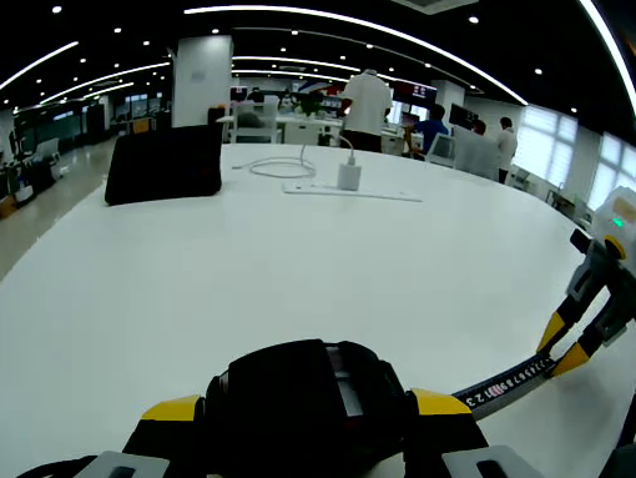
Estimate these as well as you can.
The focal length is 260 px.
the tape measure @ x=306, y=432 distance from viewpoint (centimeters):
6.2
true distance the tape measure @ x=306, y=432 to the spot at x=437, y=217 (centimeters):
47.6
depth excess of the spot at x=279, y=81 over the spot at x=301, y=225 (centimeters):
512.5
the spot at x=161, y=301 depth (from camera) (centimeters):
20.2
